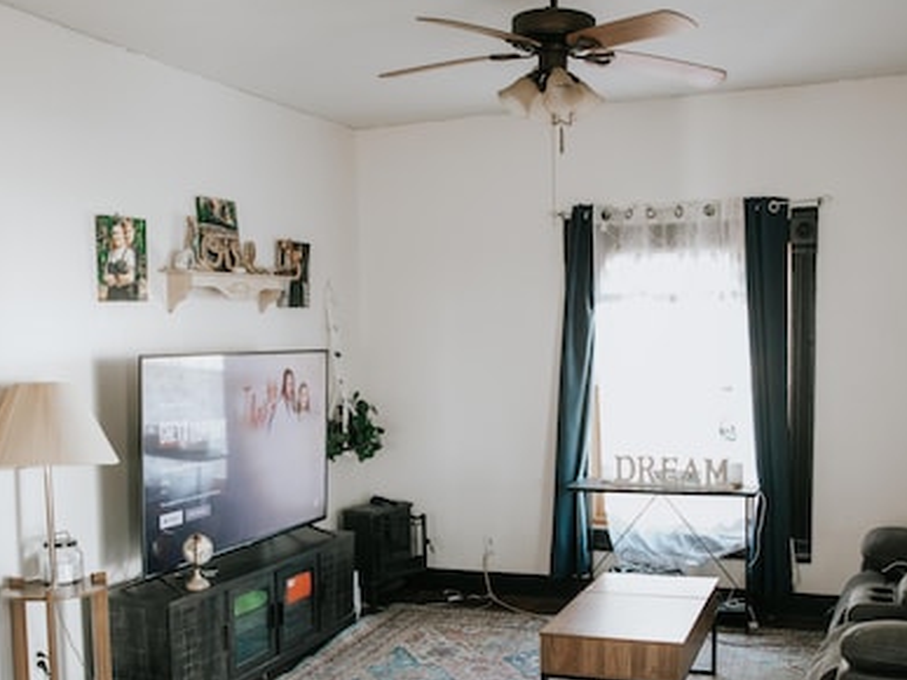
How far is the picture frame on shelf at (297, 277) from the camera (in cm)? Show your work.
Edges: (292, 239), (292, 308)
Actual size ≈ 36.7 cm
Size in pixels = 308 - 239 = 69 px
Focal length ≈ 1080 px
Depth = focal length * actual size / size in pixels = 1080 * 36.7 / 69 = 574.4 cm
